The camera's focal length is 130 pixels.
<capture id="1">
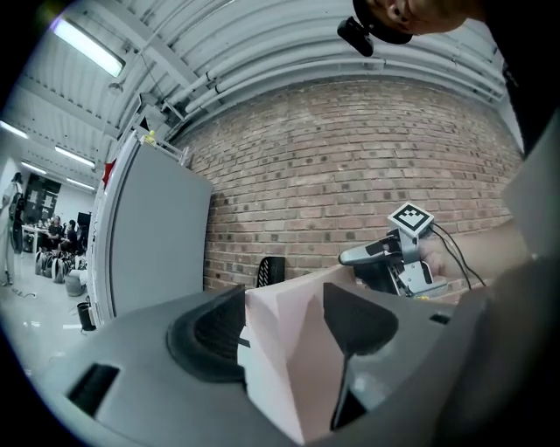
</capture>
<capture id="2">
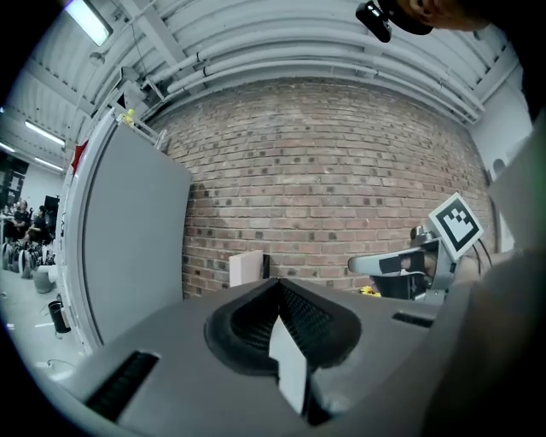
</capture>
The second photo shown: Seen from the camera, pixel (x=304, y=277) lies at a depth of 0.578 metres.
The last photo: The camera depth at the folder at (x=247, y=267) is 0.427 metres.
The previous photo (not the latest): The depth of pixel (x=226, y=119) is 1.056 metres.
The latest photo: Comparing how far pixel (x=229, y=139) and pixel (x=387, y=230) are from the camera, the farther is pixel (x=229, y=139).
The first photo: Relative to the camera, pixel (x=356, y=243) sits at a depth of 0.534 metres.
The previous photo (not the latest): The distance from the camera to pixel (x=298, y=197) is 0.663 metres.
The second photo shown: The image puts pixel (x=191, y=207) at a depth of 0.726 metres.
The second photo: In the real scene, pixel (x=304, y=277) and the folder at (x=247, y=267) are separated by 0.306 metres, point to point.
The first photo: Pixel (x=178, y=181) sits 0.565 metres from the camera.
